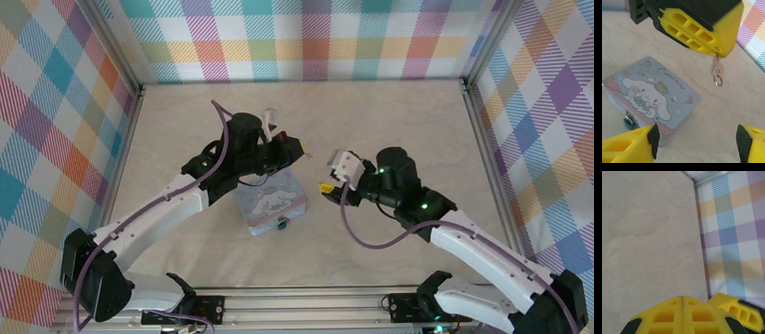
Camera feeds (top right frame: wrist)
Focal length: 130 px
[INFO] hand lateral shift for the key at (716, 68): right: 1.7 cm
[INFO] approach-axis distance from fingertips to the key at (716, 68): 4.1 cm
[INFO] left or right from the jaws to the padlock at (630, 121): left
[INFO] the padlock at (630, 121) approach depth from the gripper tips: 13.5 cm
